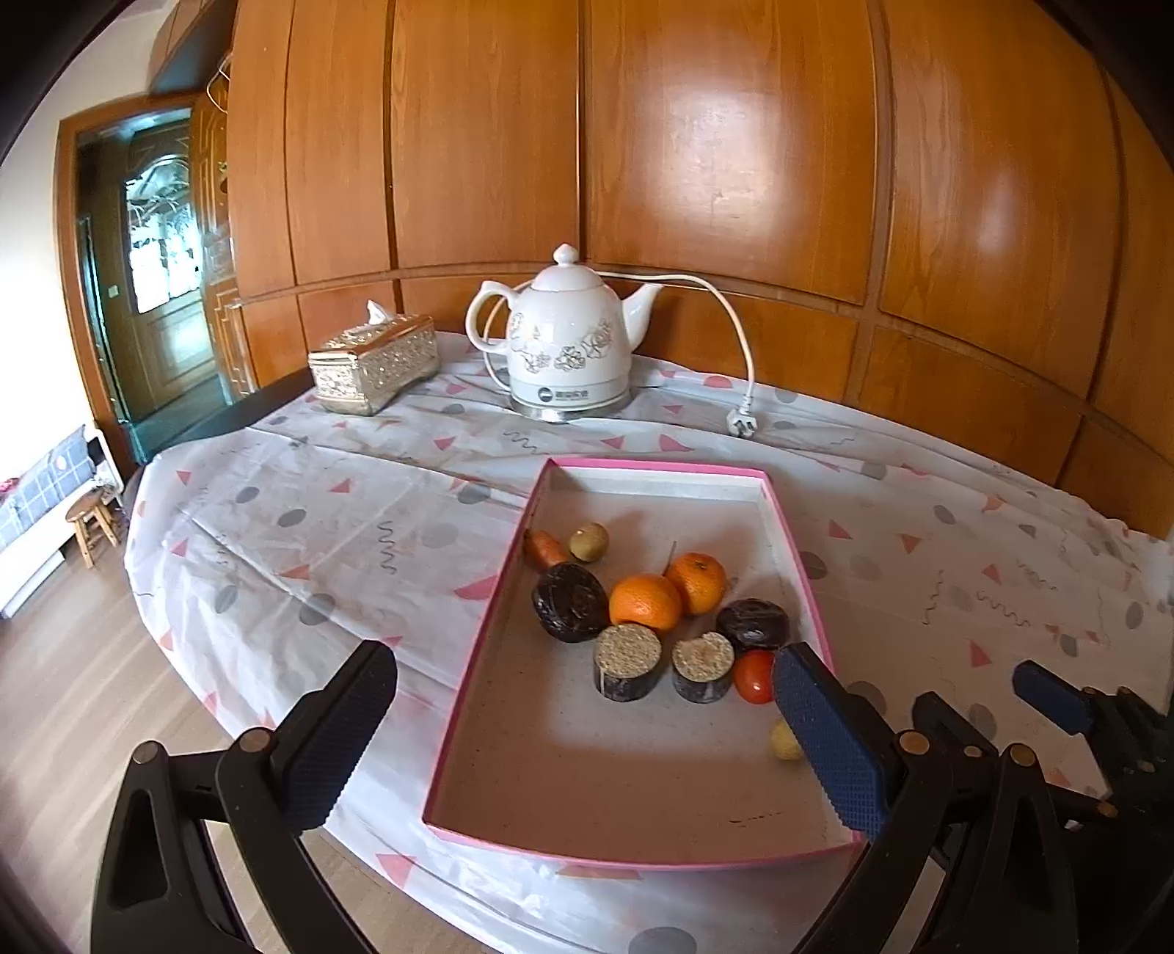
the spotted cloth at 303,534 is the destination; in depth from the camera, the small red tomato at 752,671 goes farther
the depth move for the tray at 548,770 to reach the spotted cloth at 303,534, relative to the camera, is farther
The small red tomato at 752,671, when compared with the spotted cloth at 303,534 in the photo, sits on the right.
